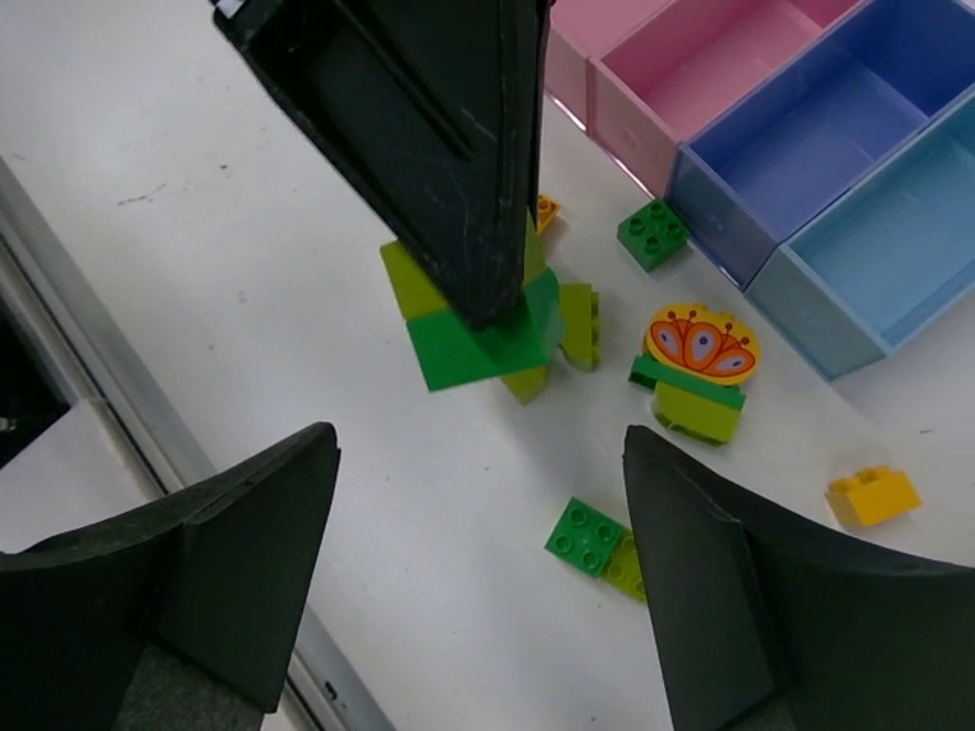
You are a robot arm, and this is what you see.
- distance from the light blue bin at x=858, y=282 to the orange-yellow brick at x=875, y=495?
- 130 millimeters
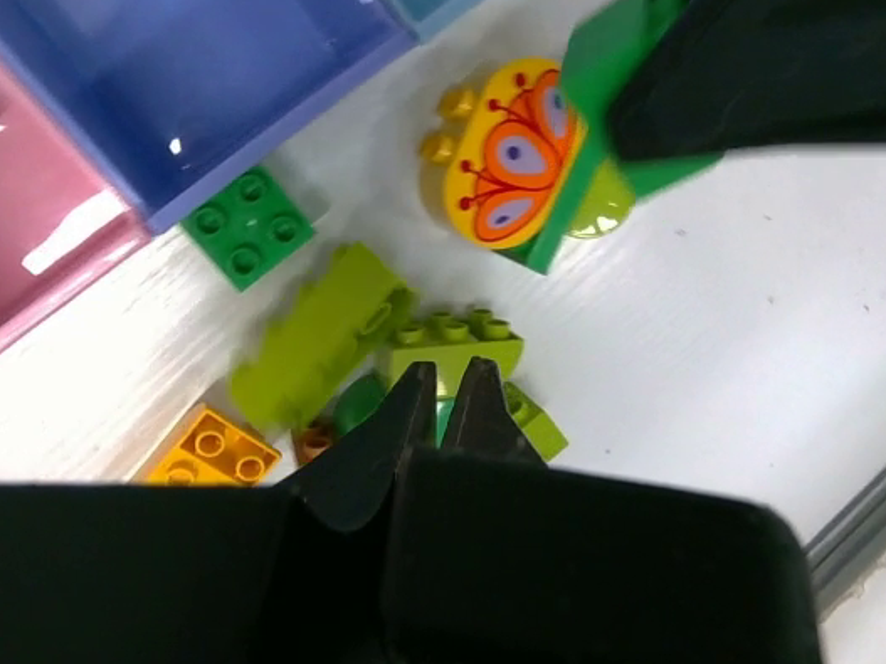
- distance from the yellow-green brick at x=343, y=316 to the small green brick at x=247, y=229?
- 42 millimeters
